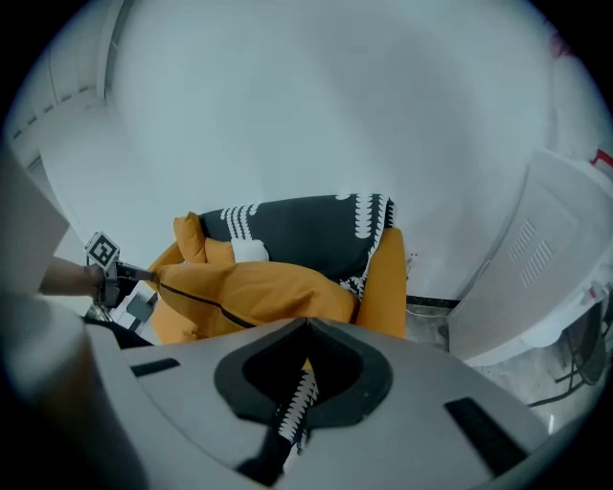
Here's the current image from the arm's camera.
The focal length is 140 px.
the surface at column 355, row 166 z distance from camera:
38 cm
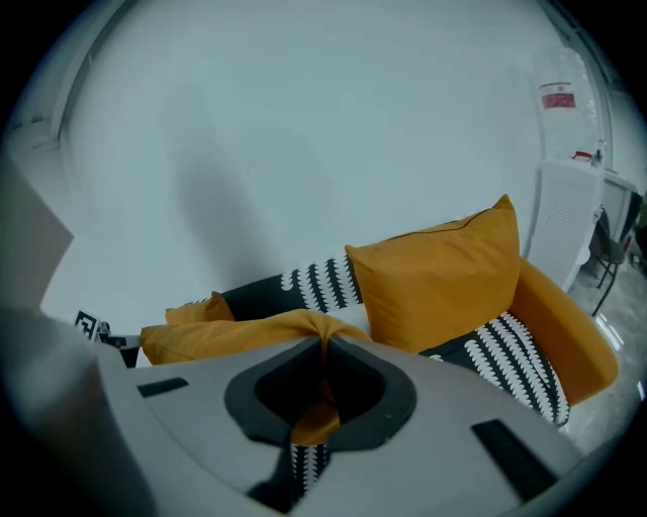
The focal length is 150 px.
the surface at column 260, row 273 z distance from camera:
56 cm
